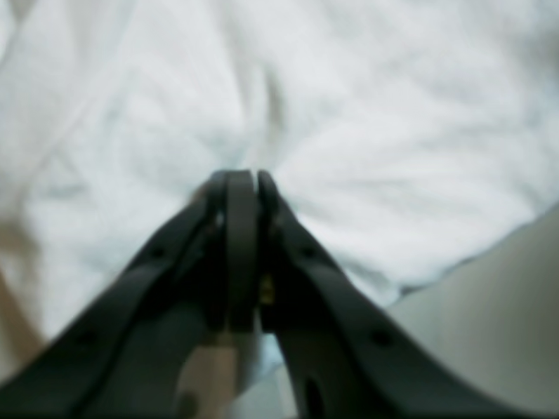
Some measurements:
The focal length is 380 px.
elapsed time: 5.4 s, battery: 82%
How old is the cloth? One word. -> Unknown
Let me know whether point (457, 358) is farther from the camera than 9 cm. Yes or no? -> yes
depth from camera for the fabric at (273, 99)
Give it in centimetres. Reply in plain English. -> Somewhere near 13.7 cm.
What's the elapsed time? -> The elapsed time is 5.4 s.
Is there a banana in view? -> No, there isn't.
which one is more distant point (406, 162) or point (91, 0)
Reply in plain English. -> My answer is point (406, 162).
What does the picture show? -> A blurry close-up of a dark gripper at a crumpled, pale cloth lying on a smooth surface.
